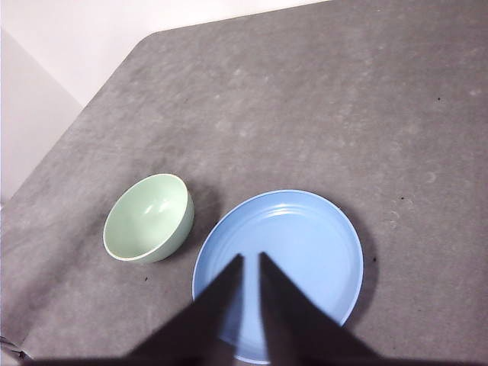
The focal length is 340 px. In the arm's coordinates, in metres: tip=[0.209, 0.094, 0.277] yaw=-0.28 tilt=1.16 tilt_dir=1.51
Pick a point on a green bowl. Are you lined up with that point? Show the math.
Green bowl: at (149, 221)
Where the gripper would land, going straight down: below the picture
Offset right in the picture ≈ -0.283 m
Offset up in the picture ≈ 0.252 m
Picture right, in the arm's axes = (cos(yaw), sin(yaw)) = (cos(-0.28), sin(-0.28)) = (0.961, -0.276)
Picture up, in the arm's axes = (-sin(yaw), cos(yaw)) = (0.276, 0.961)
Move = offset right × picture right + offset up × picture up = -0.283 × (0.961, -0.276) + 0.252 × (0.276, 0.961) = (-0.202, 0.320) m
Goal = tip + move = (0.209, 0.094) + (-0.202, 0.320) = (0.007, 0.414) m
Distance to move = √((-0.202)² + 0.320²) = 0.378 m
Lined up (within 0.02 m)? 0.378 ≥ 0.02, so no
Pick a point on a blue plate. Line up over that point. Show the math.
Blue plate: at (307, 235)
Where the gripper would land, going straight down: below the picture
Offset right in the picture ≈ -0.041 m
Offset up in the picture ≈ 0.166 m
Picture right, in the arm's axes = (cos(yaw), sin(yaw)) = (cos(-0.28), sin(-0.28)) = (0.961, -0.276)
Picture up, in the arm's axes = (-sin(yaw), cos(yaw)) = (0.276, 0.961)
Move = offset right × picture right + offset up × picture up = -0.041 × (0.961, -0.276) + 0.166 × (0.276, 0.961) = (0.006, 0.171) m
Goal = tip + move = (0.209, 0.094) + (0.006, 0.171) = (0.215, 0.265) m
Distance to move = √(0.006² + 0.171²) = 0.171 m
Already lined up (within 0.02 m)? 0.171 ≥ 0.02, so no
